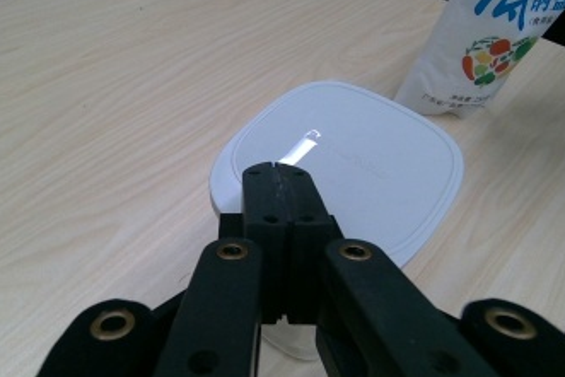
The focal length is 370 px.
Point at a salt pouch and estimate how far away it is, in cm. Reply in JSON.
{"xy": [492, 24], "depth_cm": 25.6}
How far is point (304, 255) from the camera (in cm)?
8.4
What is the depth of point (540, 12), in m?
0.253
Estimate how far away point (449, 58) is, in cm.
28.7
